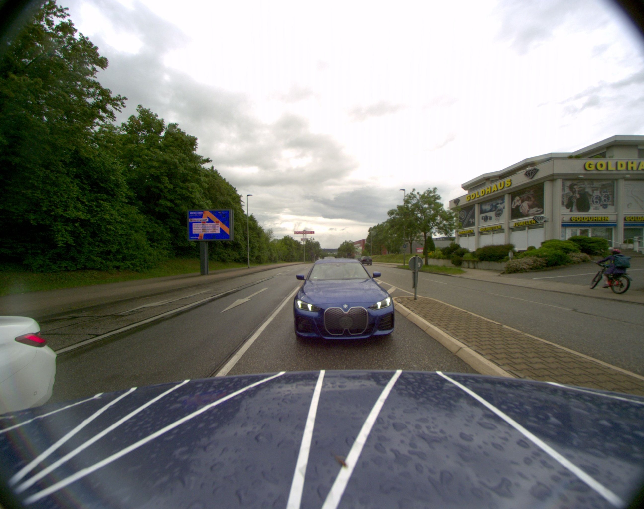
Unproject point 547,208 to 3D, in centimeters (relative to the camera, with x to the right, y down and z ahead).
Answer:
(2268, -488, 2290)

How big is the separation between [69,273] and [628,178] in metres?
47.4

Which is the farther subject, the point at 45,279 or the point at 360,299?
the point at 45,279

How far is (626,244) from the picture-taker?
20.1 metres

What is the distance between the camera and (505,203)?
93.3ft

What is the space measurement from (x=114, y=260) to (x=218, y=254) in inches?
635

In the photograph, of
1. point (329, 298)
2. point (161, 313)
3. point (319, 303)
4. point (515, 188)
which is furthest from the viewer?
point (515, 188)

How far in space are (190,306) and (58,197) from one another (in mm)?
9987

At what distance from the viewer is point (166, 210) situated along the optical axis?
23613 millimetres

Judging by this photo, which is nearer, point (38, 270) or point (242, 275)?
point (38, 270)

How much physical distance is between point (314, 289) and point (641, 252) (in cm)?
3173

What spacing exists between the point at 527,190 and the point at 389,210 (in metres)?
15.7

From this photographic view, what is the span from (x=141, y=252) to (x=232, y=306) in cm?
1595

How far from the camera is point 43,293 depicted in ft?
34.3

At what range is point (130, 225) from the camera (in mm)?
17326

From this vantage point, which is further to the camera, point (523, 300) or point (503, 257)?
point (503, 257)

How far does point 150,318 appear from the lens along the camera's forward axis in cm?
675

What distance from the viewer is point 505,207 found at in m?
28.4

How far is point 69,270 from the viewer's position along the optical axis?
45.9 ft

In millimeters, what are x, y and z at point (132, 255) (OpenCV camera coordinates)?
(-15098, -103, 17862)

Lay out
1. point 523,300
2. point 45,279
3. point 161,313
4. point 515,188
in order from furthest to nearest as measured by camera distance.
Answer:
point 515,188
point 45,279
point 523,300
point 161,313

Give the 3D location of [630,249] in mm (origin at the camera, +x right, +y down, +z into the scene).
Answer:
(26816, -687, 19744)

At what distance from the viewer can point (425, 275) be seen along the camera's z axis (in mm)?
18809
